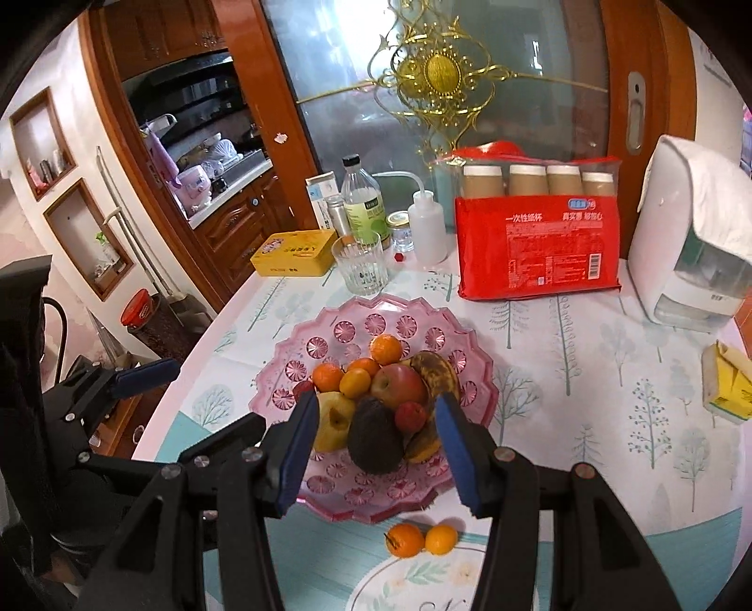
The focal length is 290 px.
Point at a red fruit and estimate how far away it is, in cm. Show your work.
Position in the image: (411, 416)
Opposite edges: (411, 401), (411, 434)
Size in the image = 434 - 401 = 33 px
Actual size ≈ 3.3 cm
Depth = focal length · actual size / size in the image = 290 · 3.3 / 33 = 29.0 cm
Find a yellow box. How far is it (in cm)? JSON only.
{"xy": [291, 253], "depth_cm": 55.3}
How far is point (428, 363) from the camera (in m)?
0.318
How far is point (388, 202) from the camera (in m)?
0.556
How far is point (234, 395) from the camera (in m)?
0.412
